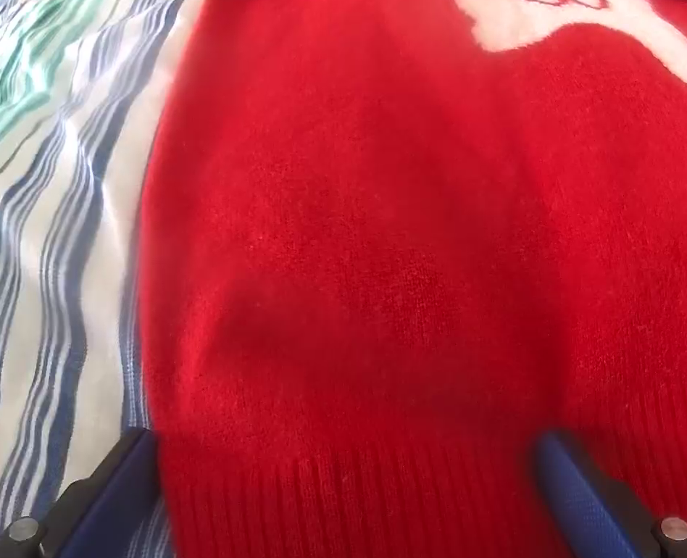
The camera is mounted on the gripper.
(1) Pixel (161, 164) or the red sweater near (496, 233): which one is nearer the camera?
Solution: Looks like the red sweater near (496, 233).
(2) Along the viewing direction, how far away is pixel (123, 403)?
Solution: About 98 millimeters.
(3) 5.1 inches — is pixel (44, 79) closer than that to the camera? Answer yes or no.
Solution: no
